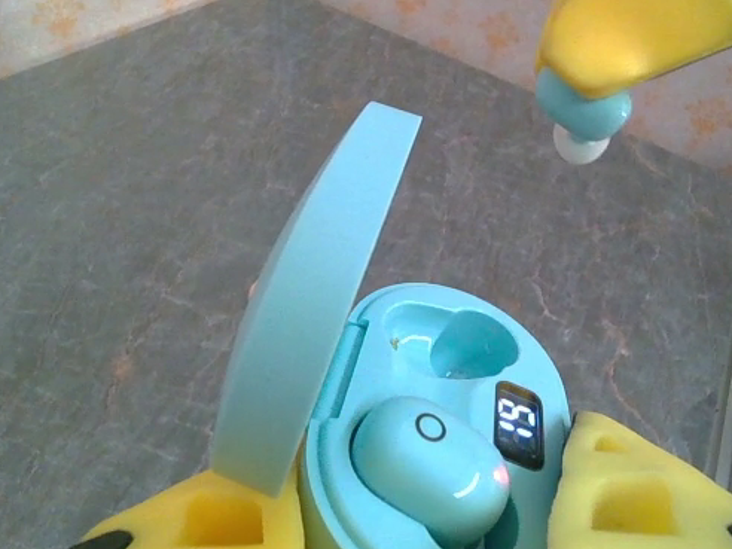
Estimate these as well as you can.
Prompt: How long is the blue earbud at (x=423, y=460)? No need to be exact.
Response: Roughly 2 cm.

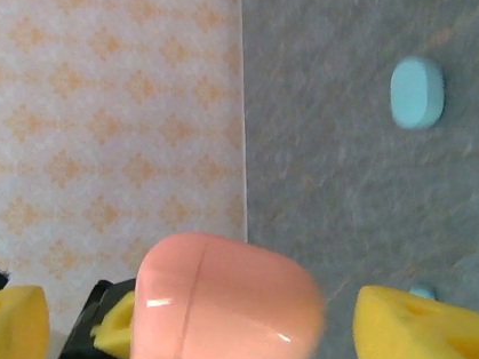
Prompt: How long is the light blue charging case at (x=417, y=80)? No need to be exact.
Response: Roughly 6 cm.

